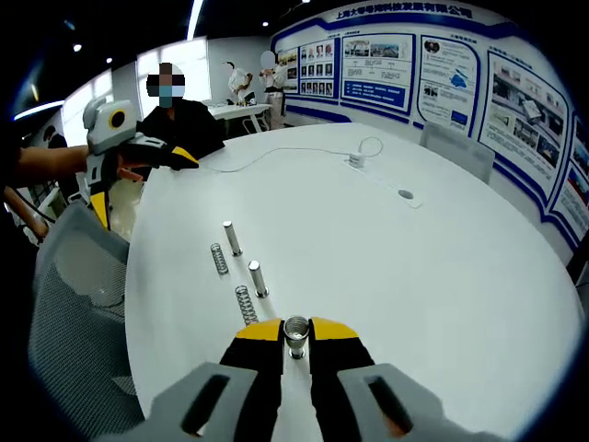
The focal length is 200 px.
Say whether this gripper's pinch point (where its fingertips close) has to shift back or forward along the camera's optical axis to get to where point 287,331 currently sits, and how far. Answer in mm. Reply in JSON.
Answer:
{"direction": "back", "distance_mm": 20}

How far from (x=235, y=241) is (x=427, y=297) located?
0.281 meters

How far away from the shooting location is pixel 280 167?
0.504m

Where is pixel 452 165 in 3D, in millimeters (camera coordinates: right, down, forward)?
(696, -283, 634)

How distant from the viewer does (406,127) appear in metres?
1.767

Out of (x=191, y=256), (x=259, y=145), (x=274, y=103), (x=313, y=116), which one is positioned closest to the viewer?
(x=191, y=256)

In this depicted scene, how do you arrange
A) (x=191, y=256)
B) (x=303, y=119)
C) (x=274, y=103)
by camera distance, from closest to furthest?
1. (x=191, y=256)
2. (x=274, y=103)
3. (x=303, y=119)

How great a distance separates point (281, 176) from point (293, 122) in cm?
399.5

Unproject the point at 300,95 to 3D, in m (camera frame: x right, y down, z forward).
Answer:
(0.052, -2.582, 3.138)

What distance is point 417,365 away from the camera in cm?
14.6

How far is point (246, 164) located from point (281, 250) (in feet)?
1.152

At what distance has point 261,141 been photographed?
70.5 centimetres

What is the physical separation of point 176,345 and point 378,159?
67.9 cm

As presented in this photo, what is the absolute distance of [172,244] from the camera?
11.41 inches

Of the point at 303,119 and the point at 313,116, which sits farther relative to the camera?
the point at 303,119

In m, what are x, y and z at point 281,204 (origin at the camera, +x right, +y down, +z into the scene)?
(-0.032, -0.045, 0.371)

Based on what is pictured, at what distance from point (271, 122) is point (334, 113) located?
3.366ft

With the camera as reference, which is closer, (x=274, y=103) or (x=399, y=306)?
(x=399, y=306)

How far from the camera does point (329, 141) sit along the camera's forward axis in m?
0.699

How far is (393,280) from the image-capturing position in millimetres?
238

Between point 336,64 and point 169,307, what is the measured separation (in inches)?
127.35

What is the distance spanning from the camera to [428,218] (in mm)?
340

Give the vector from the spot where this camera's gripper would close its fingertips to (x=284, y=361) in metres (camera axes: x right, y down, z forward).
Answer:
(-0.017, 0.075, 0.040)

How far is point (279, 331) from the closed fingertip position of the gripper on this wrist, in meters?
0.043

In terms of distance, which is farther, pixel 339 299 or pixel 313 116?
pixel 313 116

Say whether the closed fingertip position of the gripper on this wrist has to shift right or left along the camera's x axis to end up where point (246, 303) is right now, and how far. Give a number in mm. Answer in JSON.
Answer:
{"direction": "left", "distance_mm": 66}

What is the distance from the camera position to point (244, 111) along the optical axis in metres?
1.830
